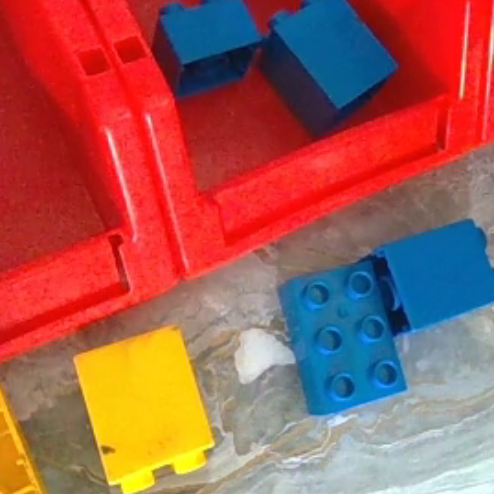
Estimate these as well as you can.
- If a robot correctly reported which side of the small blue plastic brick at pixel x=208, y=41 the blue lego at pixel x=325, y=61 is on, what did it report, right or left?
- right
- Filling the blank in 'the small blue plastic brick at pixel x=208, y=41 is to the ___ of the blue lego at pixel x=325, y=61', which word makes it true, left or right?
- left
